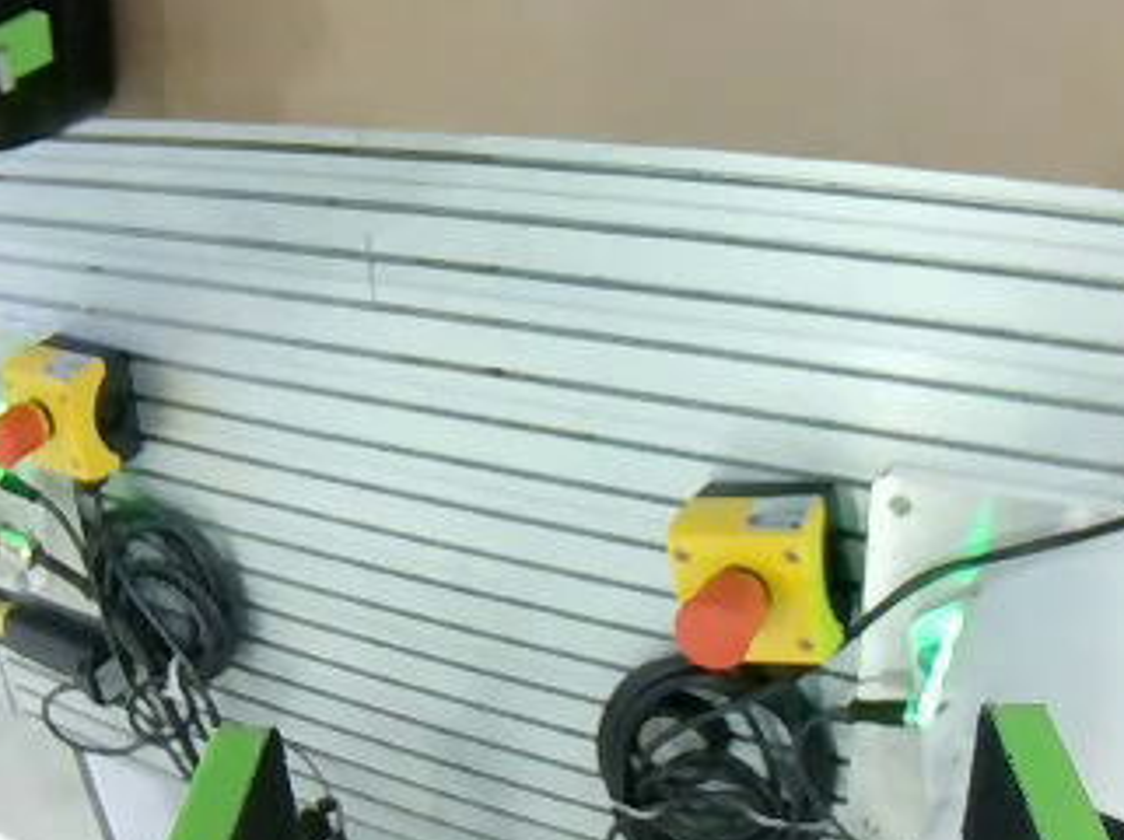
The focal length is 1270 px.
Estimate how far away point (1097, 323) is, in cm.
54.0
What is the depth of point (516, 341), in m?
0.680
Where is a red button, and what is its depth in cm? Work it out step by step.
Location: (726, 617)
Opposite edges: (696, 663), (747, 572)
Span in pixels = sqrt((747 - 696)^2 + (663 - 572)^2) = 104 px
Physical span ≈ 5.0 cm
Depth = focal length * physical span / span in pixels = 1270 * 5.0 / 104 = 61.1 cm
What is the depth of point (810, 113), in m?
0.419
